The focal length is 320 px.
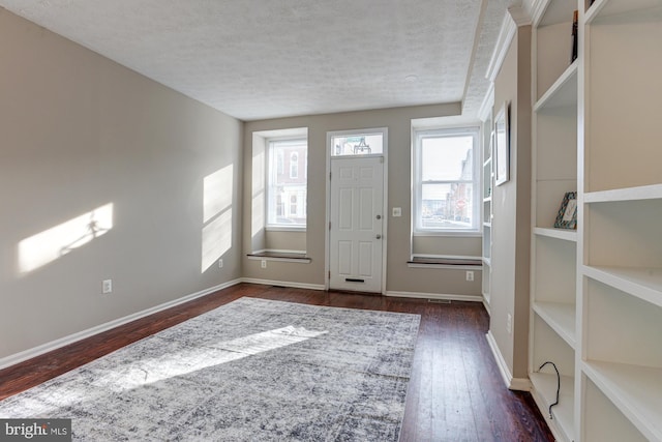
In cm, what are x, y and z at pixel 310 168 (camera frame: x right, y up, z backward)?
(-31, 81, -489)

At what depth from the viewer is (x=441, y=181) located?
15.6ft

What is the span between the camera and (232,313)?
142 inches

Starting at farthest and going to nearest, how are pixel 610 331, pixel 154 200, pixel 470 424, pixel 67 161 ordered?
pixel 154 200 > pixel 67 161 > pixel 470 424 > pixel 610 331

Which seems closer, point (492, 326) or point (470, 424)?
point (470, 424)

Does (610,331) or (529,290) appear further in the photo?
(529,290)

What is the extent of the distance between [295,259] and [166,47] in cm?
315

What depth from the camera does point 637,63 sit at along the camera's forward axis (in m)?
1.19

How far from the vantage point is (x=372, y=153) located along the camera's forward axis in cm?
461

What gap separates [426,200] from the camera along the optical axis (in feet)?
15.9

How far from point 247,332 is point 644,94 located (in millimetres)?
3092

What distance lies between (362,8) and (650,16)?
1.68 metres

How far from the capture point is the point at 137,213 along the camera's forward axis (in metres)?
3.40

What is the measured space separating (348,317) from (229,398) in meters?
1.78

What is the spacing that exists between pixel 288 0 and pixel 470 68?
1.81 metres

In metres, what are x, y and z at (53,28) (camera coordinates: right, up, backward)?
(-2.25, 1.56, -2.58)

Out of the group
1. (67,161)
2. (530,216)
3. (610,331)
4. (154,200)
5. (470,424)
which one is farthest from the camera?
(154,200)

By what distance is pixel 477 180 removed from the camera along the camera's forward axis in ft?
15.1

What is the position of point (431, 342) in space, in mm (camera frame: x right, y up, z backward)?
(907, -1089, -2867)

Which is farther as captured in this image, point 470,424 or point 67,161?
point 67,161

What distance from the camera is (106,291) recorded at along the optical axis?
10.1ft

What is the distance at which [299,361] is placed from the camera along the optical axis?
2.43 meters

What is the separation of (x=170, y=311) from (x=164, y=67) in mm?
2643
